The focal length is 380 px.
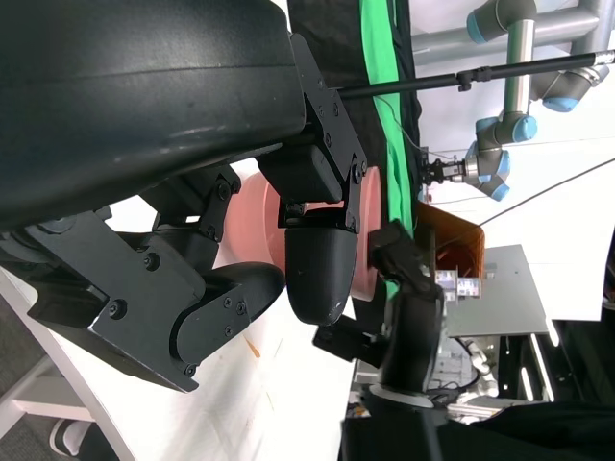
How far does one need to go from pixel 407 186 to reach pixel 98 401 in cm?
102.6

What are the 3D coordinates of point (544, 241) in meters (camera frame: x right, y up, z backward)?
(1.327, -0.063, -2.166)

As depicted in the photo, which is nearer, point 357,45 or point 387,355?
point 387,355

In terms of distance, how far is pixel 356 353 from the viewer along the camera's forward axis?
29.9cm

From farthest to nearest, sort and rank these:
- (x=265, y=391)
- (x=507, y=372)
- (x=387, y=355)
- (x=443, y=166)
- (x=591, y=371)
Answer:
1. (x=507, y=372)
2. (x=591, y=371)
3. (x=443, y=166)
4. (x=265, y=391)
5. (x=387, y=355)

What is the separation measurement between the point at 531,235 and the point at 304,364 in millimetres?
2062

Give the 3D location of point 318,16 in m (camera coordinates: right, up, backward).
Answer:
(0.012, 0.444, -0.783)

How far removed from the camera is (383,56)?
85.7 cm

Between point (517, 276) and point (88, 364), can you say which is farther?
point (517, 276)

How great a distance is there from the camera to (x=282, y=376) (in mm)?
481

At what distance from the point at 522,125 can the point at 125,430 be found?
123.4 centimetres

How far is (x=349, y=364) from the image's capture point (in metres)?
0.82

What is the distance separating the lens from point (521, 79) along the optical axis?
3.733ft

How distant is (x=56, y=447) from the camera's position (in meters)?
0.90

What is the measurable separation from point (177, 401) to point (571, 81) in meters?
1.76

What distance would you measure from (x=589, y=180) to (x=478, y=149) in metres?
1.09

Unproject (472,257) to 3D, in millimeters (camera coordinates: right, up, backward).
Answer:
(475, -81, -1131)

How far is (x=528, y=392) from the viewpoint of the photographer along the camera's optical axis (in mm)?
4214

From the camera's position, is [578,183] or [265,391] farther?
[578,183]

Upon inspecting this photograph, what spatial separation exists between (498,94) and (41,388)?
1997 mm

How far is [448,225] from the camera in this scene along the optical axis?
1.23 meters

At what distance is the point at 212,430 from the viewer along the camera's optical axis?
0.33 metres

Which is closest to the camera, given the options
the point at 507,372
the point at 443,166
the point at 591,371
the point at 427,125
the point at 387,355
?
the point at 387,355
